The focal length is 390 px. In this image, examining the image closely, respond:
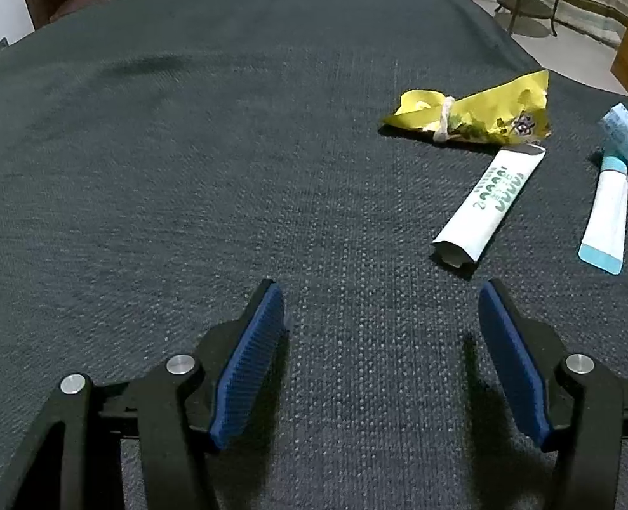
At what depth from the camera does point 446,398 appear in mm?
124

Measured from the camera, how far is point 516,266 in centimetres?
14.9

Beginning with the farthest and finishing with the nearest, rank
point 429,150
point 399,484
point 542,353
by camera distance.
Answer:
point 429,150
point 399,484
point 542,353

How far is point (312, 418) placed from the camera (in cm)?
12.5

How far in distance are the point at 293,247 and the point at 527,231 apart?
4.09 inches

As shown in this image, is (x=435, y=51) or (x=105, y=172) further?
(x=435, y=51)

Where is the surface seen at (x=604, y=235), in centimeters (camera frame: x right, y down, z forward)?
(13.3, -0.4, 14.6)

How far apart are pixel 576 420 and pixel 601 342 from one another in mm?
95

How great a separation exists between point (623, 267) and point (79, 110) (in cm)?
34.1

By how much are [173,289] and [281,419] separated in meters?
0.067

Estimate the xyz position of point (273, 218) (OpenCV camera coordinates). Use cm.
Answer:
(-1.8, -1.6, 17.1)

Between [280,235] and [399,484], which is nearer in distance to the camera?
[399,484]

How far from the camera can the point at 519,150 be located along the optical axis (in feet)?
0.590

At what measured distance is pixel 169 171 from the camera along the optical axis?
0.625 feet

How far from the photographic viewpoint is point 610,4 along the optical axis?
1203 mm

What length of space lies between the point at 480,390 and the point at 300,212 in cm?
10.4

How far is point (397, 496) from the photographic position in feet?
0.352

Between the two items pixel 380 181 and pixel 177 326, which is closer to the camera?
pixel 177 326

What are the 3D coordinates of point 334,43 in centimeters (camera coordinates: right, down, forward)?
(1.2, -17.1, 28.7)

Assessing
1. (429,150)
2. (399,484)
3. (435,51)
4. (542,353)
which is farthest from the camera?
(435,51)

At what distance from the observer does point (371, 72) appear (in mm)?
229

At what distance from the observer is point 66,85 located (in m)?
0.248

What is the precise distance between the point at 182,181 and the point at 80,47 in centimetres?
27.3
